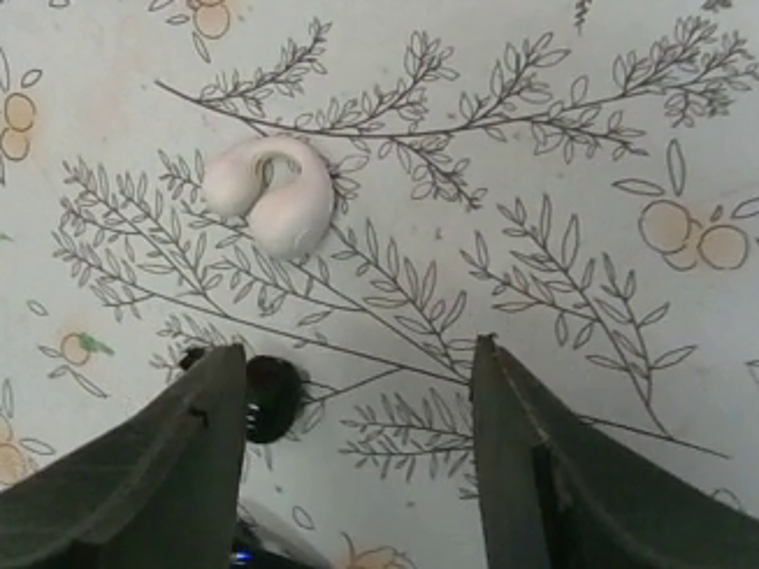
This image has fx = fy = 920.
Tell me if the white earbud would slide into a 2 inches opening without touching the sides.
(A) Yes
(B) No
Answer:
(A) Yes
If I'm looking through this camera, how far away is the white earbud?
(A) 13 inches
(B) 2 inches
(C) 7 inches
(D) 4 inches
Answer:
(C) 7 inches
